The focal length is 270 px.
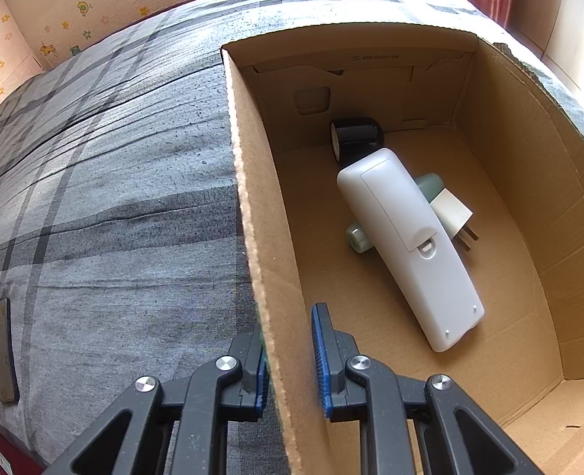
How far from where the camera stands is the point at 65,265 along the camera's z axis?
21.2cm

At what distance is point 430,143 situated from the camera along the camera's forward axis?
220mm

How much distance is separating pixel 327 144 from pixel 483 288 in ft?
0.582

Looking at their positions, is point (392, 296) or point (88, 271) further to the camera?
point (88, 271)

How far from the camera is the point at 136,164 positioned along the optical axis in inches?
10.36

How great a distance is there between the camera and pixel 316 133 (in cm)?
21.7

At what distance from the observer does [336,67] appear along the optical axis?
0.545 ft

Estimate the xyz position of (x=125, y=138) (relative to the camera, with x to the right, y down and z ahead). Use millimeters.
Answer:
(-223, -135, 291)

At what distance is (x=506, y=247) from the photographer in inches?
6.66

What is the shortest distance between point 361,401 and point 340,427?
0.099 meters

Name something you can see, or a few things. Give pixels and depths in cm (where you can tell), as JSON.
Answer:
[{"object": "white remote", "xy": [407, 242], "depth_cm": 14.4}, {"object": "black tape roll", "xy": [355, 138], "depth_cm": 19.3}, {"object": "pale green bottle", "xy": [358, 241], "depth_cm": 17.0}, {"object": "dark flat phone-like slab", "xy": [2, 349]}]

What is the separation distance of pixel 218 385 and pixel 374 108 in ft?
0.745

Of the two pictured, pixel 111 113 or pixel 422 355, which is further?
pixel 111 113

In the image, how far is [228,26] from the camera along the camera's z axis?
416 millimetres

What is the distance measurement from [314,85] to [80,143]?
1.271ft

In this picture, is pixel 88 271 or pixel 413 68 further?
pixel 88 271

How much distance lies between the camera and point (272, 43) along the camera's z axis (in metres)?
0.142

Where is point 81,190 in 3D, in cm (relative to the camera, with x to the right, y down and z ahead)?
(-27.2, -6.3, 26.2)
